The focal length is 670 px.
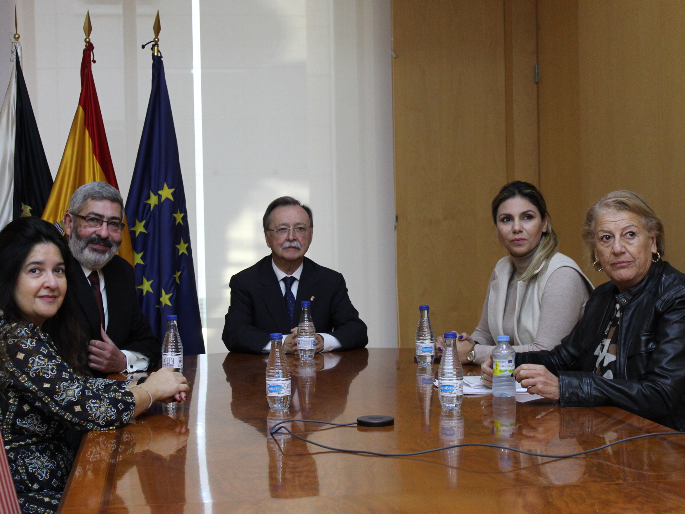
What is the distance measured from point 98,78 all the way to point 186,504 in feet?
13.6

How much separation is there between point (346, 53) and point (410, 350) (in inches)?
107

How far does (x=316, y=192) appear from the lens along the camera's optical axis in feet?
16.3

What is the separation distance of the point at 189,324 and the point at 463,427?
255 cm

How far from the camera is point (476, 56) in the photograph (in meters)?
5.05

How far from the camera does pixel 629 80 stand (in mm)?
3828

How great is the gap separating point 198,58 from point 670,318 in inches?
151

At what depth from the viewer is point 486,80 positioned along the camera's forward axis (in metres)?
5.06

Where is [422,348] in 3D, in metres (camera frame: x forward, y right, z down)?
(2.65, 0.31, 0.36)

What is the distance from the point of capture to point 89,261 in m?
3.10

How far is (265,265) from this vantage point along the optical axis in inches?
138

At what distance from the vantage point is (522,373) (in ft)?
6.38

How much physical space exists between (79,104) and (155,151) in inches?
20.0

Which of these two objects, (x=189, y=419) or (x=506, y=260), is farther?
(x=506, y=260)

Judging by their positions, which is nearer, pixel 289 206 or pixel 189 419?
pixel 189 419

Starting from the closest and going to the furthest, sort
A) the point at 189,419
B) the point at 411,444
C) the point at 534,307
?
the point at 411,444 → the point at 189,419 → the point at 534,307

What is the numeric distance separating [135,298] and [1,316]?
1.36 meters

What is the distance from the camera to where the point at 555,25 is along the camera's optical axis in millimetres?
4789

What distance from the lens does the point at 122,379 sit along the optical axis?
8.13ft

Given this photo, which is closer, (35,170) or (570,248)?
(35,170)

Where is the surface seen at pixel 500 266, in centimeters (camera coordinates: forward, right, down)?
(305, 72, 4)

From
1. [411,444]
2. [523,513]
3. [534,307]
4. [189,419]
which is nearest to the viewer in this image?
[523,513]

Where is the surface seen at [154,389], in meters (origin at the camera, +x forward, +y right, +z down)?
(1.93, -0.55, 0.38)
